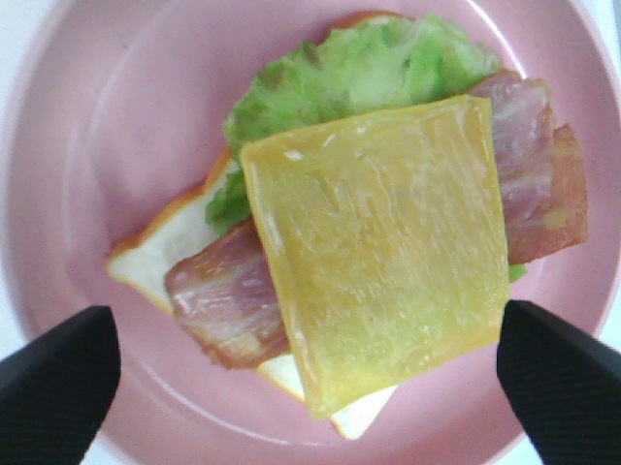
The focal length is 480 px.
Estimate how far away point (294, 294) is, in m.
0.129
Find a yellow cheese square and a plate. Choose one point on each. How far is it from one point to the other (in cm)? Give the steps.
Yellow cheese square: at (375, 205), depth ~ 13.1 cm
Plate: at (132, 84), depth ~ 14.9 cm
Gap in the image plane ~ 8.2 cm
Depth gap = 14.9 - 13.1 = 1.8 cm
Total distance = sqrt(gap in the image plane**2 + depth gap**2) = sqrt(8.2**2 + 1.8**2) = 8.4 cm
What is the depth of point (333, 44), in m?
0.143
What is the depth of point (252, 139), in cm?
14.3
